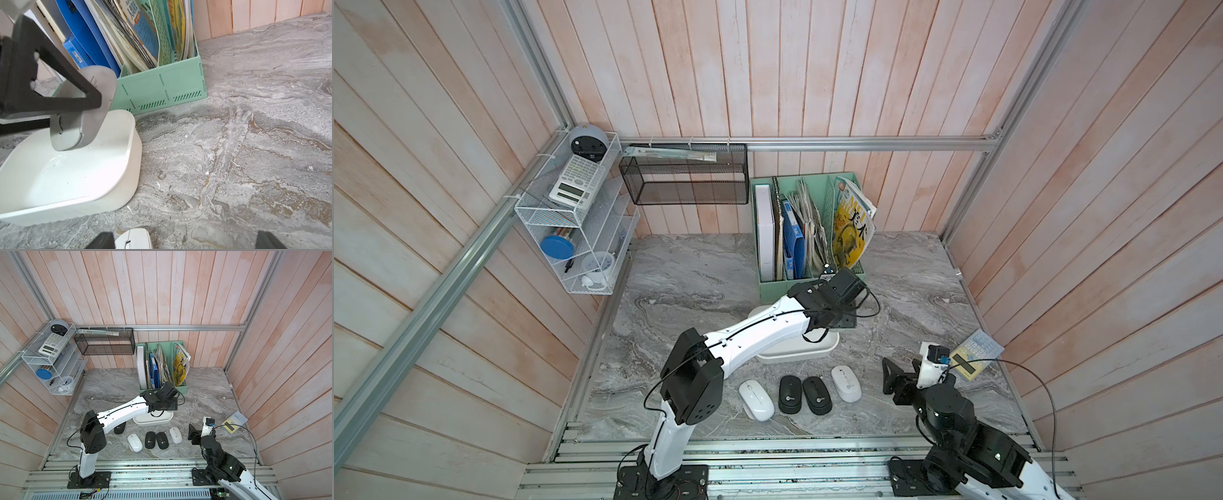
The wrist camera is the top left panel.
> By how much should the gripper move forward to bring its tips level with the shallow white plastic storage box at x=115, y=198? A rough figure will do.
0.14 metres in the pointing direction.
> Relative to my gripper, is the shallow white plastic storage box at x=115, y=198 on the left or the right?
Left, I think.
